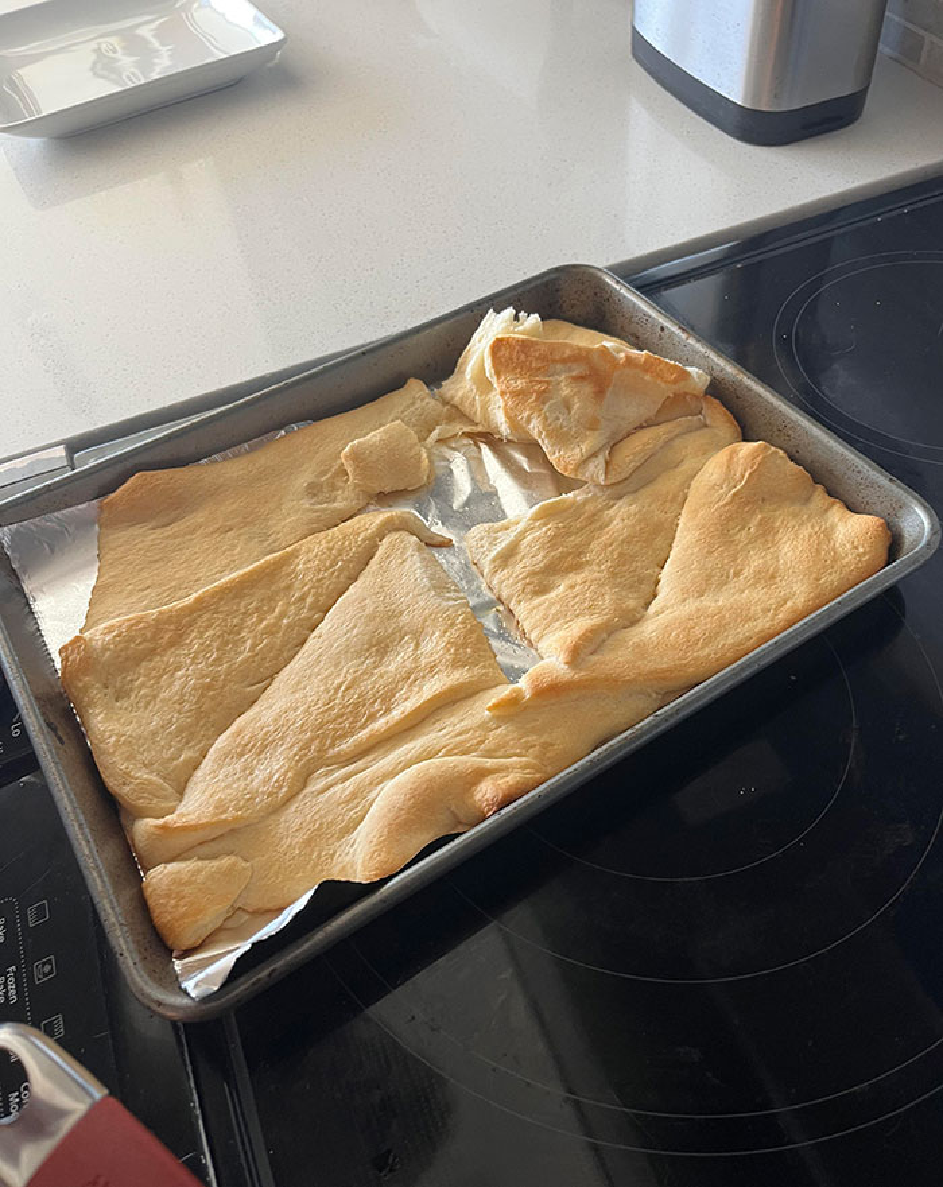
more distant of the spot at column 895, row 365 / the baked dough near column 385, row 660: spot at column 895, row 365
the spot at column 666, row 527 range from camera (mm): 794
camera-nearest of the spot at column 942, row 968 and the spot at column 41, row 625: spot at column 942, row 968
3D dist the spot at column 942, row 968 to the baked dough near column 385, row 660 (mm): 290
